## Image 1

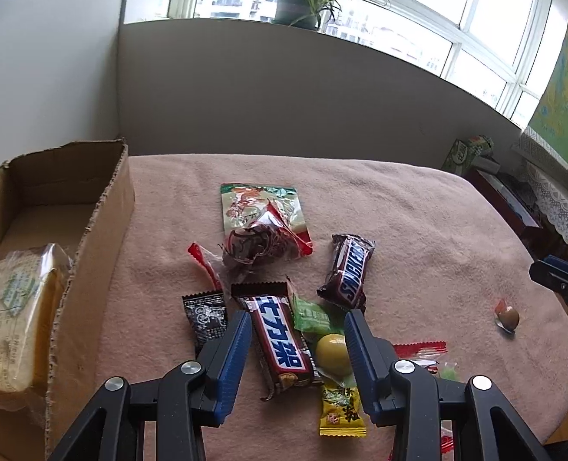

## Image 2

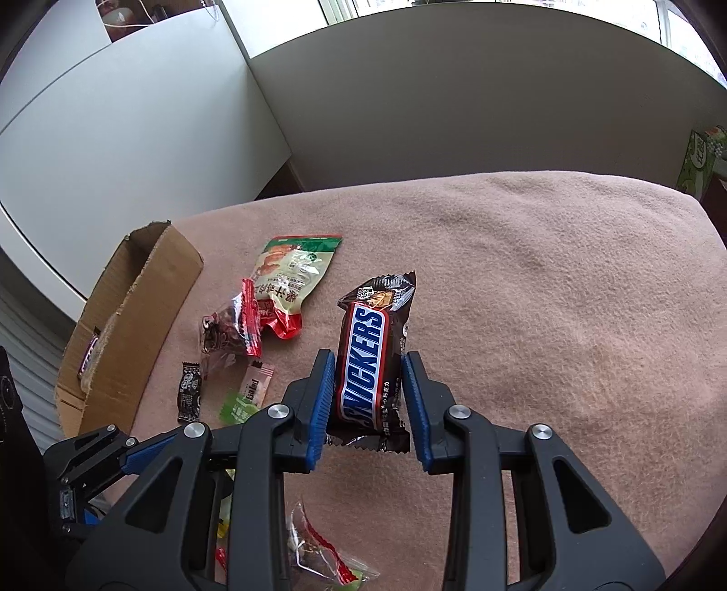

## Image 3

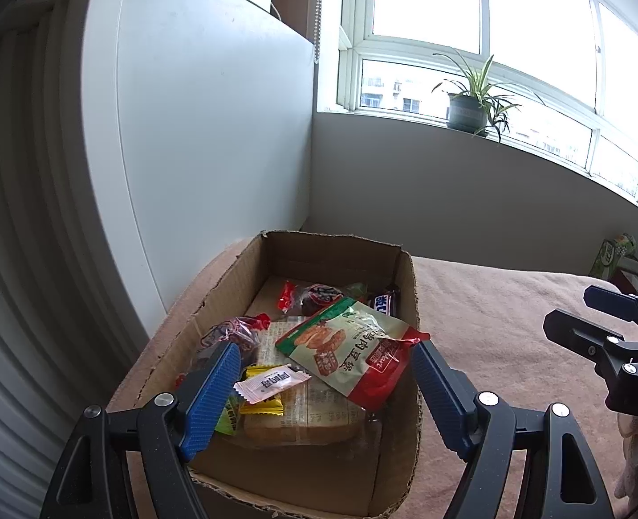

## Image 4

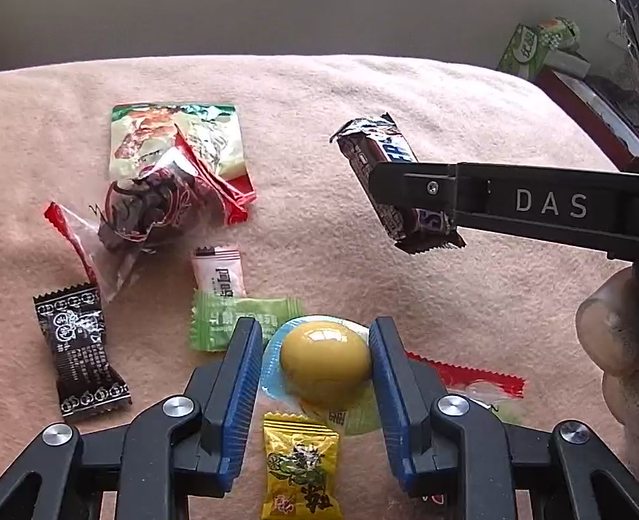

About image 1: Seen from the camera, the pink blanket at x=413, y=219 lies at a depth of 11.6 inches.
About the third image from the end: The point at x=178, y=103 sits 14.6 inches from the camera.
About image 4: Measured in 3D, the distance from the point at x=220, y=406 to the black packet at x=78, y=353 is 3.3 inches.
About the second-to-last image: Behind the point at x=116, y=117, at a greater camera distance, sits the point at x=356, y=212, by 26.2 inches.
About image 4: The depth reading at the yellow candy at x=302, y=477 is 5.0 inches.
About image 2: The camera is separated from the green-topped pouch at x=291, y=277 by 8.1 inches.
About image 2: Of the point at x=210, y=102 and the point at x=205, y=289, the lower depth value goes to the point at x=205, y=289.
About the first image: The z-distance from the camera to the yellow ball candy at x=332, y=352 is 5.9 inches.
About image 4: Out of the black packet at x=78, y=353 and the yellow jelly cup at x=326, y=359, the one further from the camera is the black packet.
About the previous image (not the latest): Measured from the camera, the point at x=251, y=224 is 18.2 inches away.
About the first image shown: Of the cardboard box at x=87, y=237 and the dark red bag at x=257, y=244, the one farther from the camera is the dark red bag.
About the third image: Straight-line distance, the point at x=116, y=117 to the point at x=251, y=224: 12.7 inches.
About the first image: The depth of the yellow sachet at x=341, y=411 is 5.0 inches.
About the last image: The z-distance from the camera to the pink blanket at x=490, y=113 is 13.2 inches.
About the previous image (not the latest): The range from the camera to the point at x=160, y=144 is 8.4 inches.
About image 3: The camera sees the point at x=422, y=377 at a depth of 3.7 inches.
